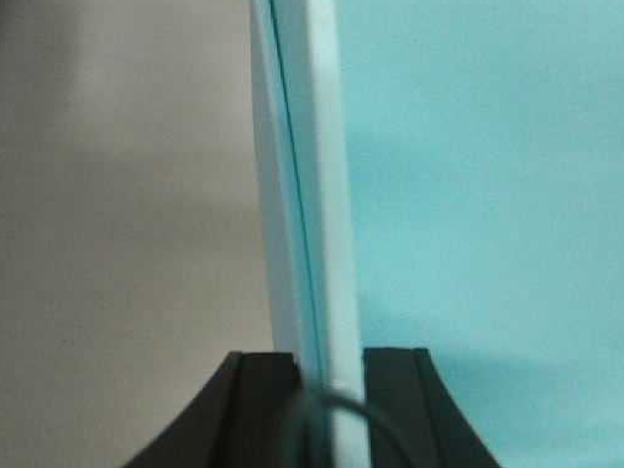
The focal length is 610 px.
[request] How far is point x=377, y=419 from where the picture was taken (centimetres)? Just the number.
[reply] 7.9
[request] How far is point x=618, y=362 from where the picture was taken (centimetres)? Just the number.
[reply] 19.3
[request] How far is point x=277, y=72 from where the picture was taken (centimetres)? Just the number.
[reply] 12.5
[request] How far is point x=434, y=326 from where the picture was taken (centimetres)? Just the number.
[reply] 18.6
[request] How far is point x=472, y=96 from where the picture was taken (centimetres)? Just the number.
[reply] 19.9
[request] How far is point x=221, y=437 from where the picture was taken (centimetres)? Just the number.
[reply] 7.9
